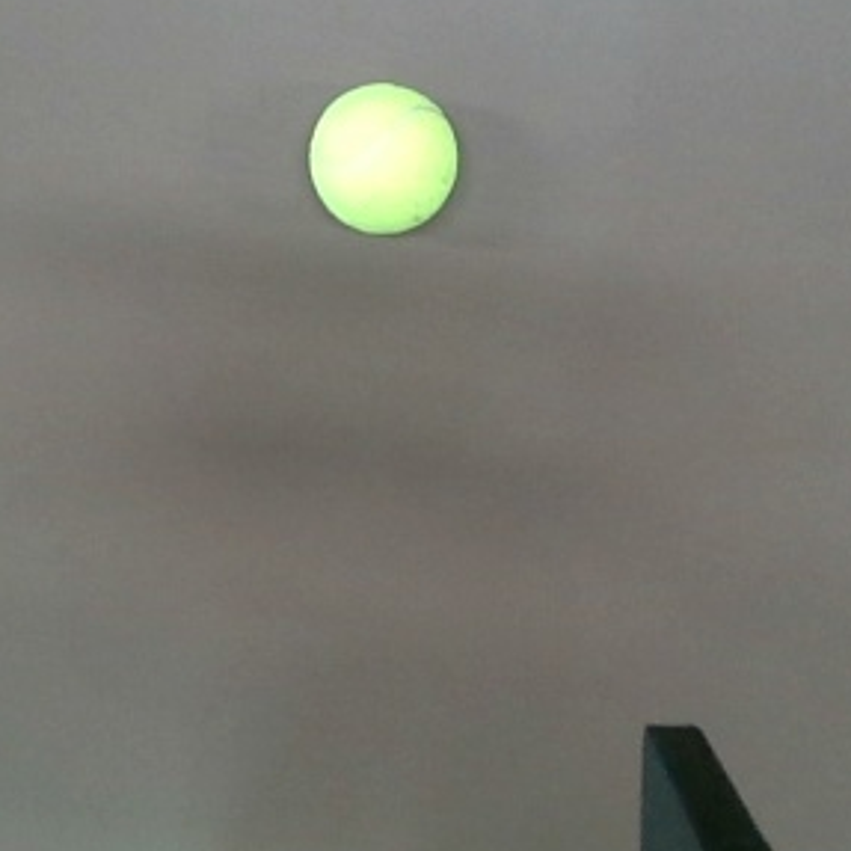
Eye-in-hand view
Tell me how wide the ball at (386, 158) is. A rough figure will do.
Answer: 65mm.
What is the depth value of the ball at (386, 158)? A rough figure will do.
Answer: 496mm.
